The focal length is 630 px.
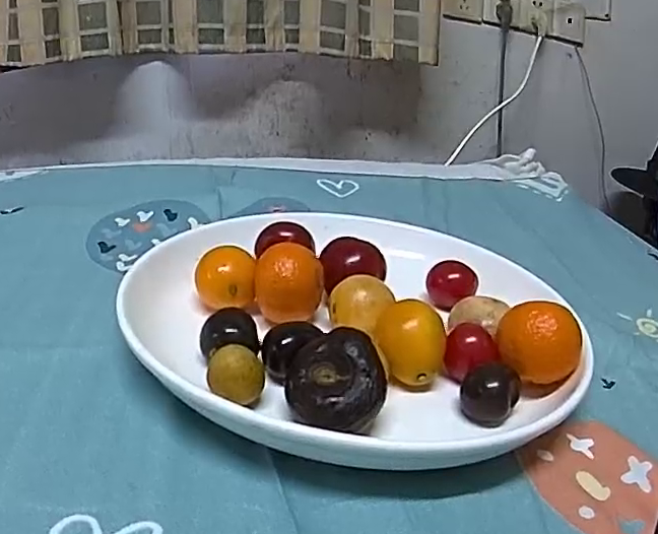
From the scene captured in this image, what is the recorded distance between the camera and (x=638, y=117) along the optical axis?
1.33 metres

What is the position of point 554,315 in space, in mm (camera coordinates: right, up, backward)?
(115, -20, -300)

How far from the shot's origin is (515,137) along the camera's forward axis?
4.188 feet

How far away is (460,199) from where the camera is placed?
60.9cm

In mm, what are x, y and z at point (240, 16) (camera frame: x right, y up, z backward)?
(-124, 418, -974)

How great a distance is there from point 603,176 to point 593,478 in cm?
125.4

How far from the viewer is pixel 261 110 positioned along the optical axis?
1.13 m

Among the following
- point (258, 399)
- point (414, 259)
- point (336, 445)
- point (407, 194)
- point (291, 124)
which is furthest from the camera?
point (291, 124)

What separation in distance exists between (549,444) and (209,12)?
883 mm

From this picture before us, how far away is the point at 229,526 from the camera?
214 mm

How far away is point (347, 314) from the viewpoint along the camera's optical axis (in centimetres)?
32.5

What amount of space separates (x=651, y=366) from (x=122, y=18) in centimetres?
94.0

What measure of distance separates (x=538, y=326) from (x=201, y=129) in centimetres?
92.8

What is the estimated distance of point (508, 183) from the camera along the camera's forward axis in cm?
66.8

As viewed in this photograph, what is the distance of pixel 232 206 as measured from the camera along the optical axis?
49.5cm

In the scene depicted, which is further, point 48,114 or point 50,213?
point 48,114

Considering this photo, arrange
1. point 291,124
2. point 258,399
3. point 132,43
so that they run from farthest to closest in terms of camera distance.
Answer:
point 291,124
point 132,43
point 258,399

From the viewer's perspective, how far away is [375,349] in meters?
0.27

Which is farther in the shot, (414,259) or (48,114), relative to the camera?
(48,114)

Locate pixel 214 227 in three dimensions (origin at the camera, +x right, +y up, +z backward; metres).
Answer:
(-0.074, 0.026, -0.405)

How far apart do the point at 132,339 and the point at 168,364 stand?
26 millimetres

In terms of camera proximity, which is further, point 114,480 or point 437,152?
point 437,152

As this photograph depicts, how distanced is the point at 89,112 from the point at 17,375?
877mm
